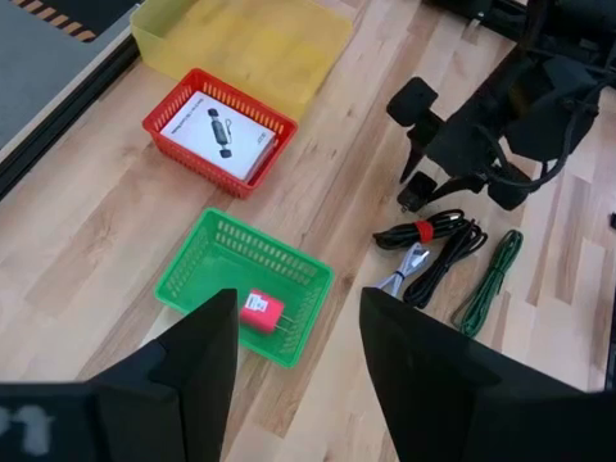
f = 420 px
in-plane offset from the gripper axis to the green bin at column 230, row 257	left: 0.053 meters and down: 0.133 meters
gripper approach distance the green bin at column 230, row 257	0.348 meters
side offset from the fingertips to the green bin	left: 0.053 meters
